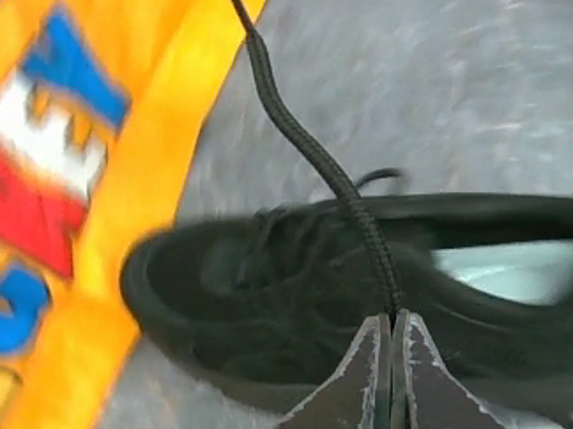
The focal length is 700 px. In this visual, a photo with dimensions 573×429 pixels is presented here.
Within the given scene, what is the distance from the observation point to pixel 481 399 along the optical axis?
343mm

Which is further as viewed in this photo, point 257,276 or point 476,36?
point 476,36

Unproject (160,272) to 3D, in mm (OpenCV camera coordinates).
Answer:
(-63, 30, 368)

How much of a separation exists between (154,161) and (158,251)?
0.359 ft

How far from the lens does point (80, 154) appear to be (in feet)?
1.429

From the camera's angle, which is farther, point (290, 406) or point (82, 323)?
point (82, 323)

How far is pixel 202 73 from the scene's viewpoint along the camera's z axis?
50.0 cm

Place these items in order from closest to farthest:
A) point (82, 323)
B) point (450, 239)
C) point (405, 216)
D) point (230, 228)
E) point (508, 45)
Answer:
point (405, 216) → point (450, 239) → point (230, 228) → point (82, 323) → point (508, 45)

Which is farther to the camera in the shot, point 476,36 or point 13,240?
point 476,36

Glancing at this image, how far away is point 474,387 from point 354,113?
0.696ft

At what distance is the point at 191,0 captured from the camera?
521 mm

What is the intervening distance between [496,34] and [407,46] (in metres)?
0.062

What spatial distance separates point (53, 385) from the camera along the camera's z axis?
399mm

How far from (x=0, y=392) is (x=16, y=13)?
208 mm

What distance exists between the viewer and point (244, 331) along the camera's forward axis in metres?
0.340

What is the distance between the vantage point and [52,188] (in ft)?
1.347

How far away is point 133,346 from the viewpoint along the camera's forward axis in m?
0.422

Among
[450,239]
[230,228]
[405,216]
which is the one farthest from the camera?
[230,228]

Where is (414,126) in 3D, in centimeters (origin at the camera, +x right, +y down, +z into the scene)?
(8.3, -5.8, 44.7)

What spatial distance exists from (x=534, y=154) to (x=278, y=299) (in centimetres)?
19.6

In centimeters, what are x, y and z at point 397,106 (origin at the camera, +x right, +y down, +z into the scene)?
(7.3, -7.2, 45.8)

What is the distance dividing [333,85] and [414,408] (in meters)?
0.404

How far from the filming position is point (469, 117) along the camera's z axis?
440 millimetres
